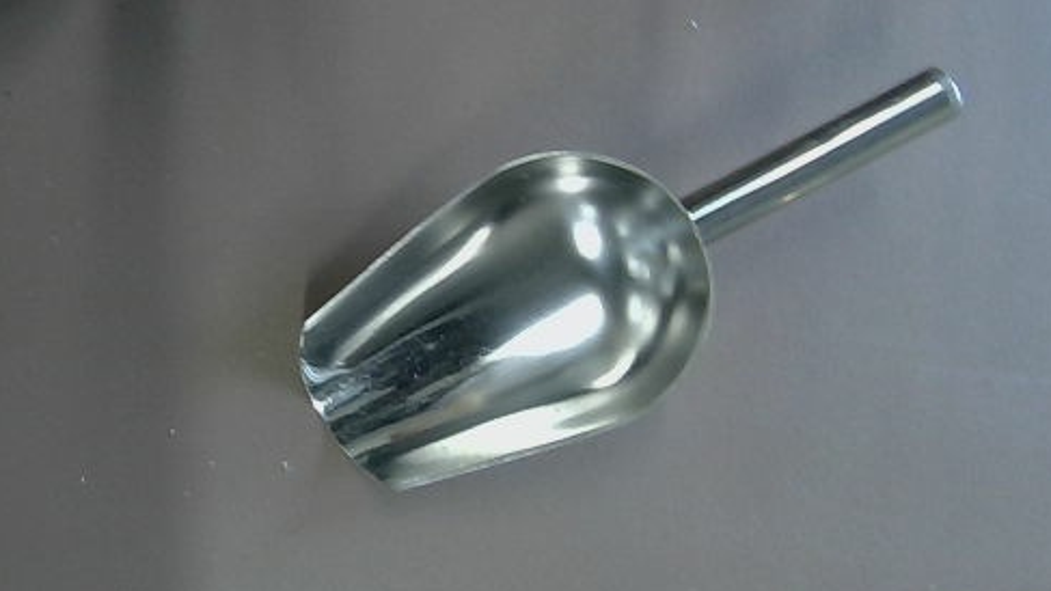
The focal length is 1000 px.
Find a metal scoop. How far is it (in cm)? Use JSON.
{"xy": [527, 320], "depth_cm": 35.6}
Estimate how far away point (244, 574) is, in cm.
37.9
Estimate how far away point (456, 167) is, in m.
0.375
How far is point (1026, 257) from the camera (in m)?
0.389
